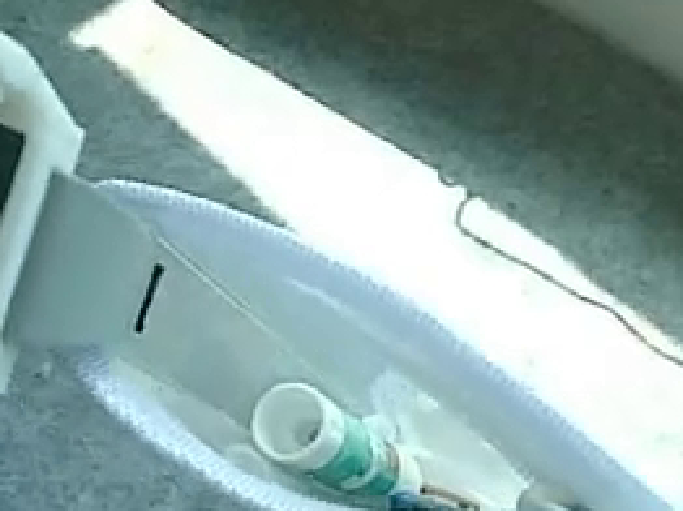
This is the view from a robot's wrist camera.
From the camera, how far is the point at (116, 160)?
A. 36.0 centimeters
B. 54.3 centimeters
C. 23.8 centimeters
B
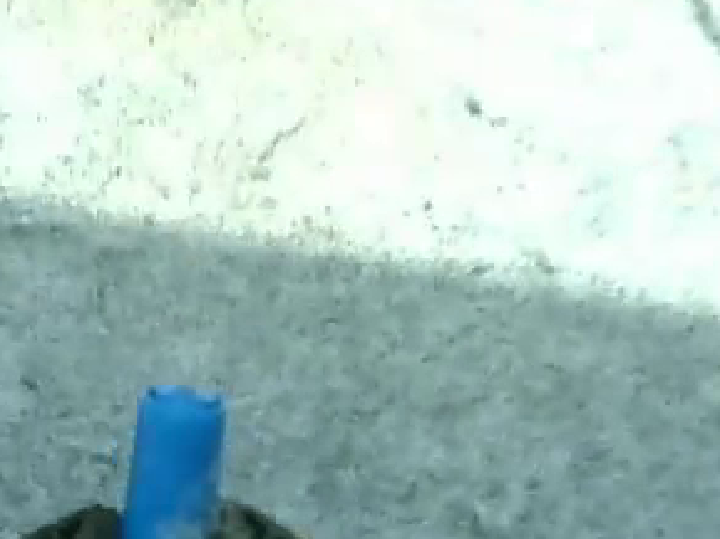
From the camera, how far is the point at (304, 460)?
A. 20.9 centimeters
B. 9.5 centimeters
A
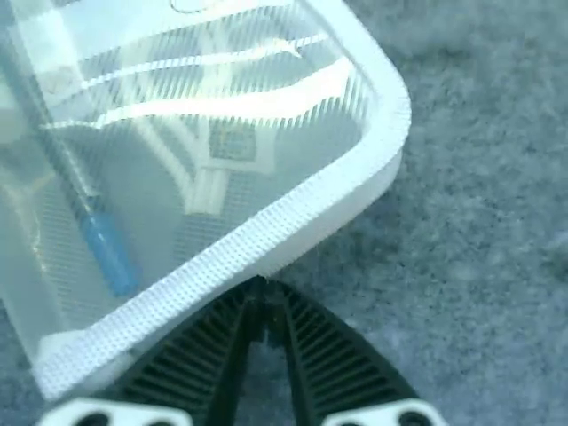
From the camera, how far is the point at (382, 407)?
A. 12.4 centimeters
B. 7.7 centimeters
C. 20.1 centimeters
B
